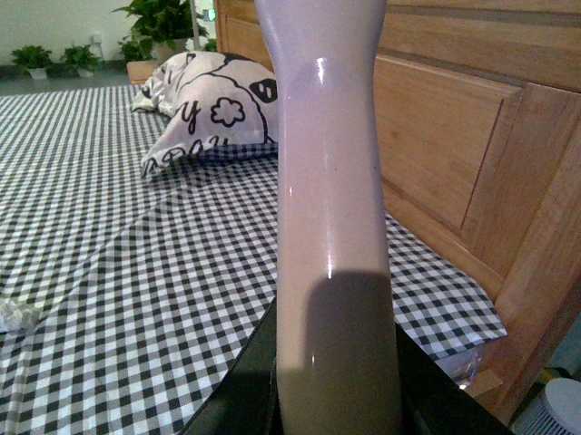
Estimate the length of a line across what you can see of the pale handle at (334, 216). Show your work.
Physical size ≈ 2.3 cm
Opposite edges: (278, 219), (384, 215)
Apparent size = √((384 − 278)² + (219 − 215)²) = 106 px
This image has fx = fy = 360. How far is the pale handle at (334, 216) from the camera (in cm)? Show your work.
Distance = focal length × physical size / apparent size = 360 × 2.3 / 106 = 7.8 cm
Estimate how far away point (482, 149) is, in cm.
43.9
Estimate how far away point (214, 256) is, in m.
0.526
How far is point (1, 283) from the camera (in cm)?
47.4
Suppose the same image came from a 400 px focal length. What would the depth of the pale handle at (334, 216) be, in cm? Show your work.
Distance = focal length × physical size / apparent size = 400 × 2.3 / 106 = 8.7 cm
